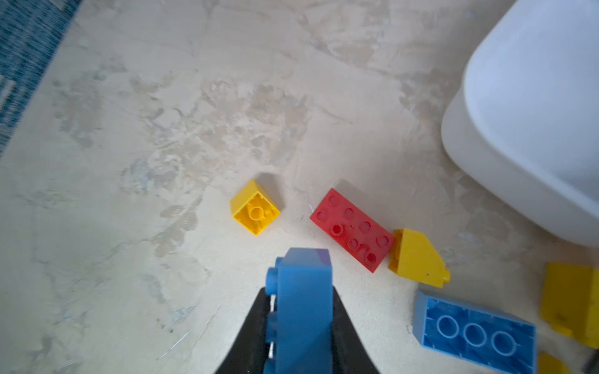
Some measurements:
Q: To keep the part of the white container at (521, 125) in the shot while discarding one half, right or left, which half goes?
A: left
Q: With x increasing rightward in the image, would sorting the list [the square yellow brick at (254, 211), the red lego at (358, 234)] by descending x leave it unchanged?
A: no
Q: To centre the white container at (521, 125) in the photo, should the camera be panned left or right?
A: right
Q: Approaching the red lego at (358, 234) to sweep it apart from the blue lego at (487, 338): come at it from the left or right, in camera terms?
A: right
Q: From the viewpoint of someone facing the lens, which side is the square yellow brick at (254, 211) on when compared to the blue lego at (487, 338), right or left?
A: right
